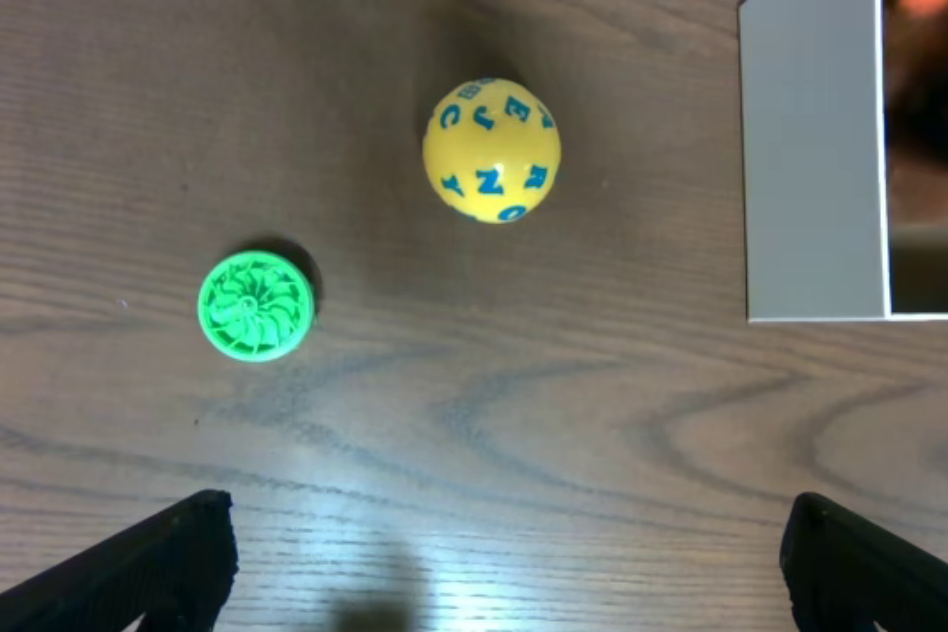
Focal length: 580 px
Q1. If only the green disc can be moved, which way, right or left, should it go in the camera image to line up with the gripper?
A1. right

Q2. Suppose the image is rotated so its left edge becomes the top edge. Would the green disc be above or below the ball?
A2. above

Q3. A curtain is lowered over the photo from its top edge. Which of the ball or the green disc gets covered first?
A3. the ball

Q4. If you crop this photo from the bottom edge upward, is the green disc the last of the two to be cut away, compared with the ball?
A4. no

